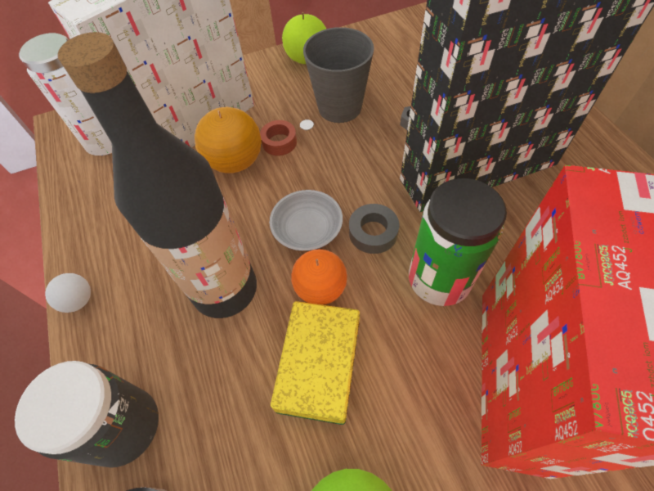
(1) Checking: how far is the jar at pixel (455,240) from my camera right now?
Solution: Approx. 35.9 cm.
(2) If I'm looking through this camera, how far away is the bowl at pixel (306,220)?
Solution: Approx. 53.1 cm.
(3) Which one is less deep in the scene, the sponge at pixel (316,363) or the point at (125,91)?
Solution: The point at (125,91).
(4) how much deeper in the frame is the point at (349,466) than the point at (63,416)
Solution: Approx. 7.2 cm.
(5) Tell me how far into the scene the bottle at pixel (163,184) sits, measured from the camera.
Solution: Approx. 30.0 cm.
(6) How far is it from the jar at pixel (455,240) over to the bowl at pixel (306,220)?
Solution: Approx. 21.9 cm.
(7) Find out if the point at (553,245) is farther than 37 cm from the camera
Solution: No.
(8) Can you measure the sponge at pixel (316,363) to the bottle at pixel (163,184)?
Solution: Approx. 21.8 cm.
